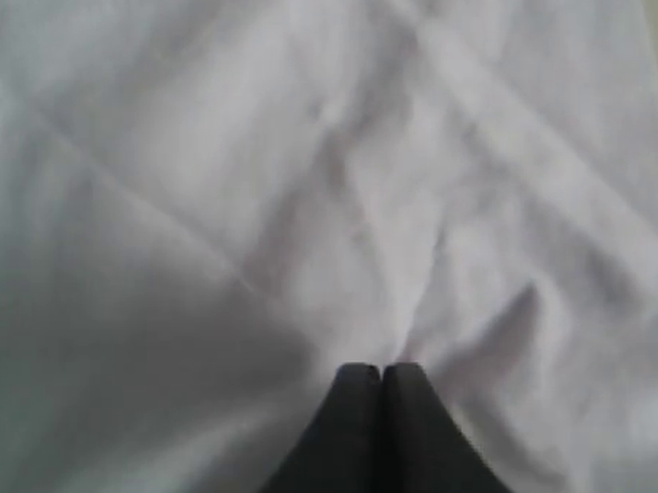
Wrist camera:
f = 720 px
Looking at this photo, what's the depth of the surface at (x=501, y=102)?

about 14.1 centimeters

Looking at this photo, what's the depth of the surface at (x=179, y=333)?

about 14.7 centimeters

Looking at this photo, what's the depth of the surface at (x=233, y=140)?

about 14.8 centimeters

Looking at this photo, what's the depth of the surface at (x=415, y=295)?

about 14.3 centimeters

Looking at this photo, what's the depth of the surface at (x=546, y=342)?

about 13.9 centimeters

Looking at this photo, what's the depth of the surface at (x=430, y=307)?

about 14.2 centimeters

